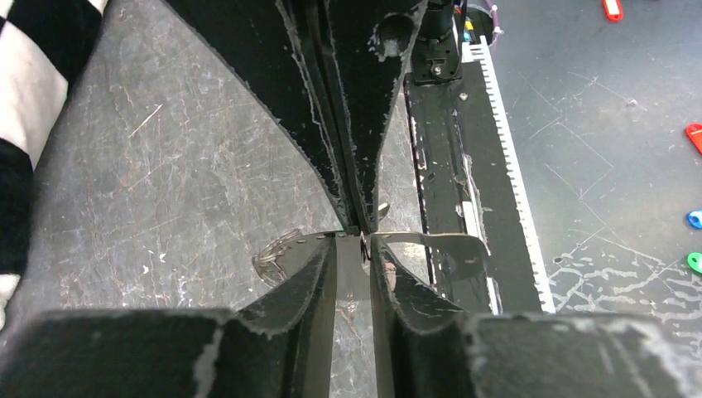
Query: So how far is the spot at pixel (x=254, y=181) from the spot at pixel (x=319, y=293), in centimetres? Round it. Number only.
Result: 41
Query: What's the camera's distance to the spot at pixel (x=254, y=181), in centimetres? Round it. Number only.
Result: 48
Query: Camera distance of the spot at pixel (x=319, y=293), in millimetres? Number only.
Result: 90
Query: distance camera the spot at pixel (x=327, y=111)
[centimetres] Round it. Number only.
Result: 8
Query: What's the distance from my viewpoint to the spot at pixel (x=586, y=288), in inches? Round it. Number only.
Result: 16
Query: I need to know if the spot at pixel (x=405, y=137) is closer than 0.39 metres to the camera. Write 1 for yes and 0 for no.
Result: 0
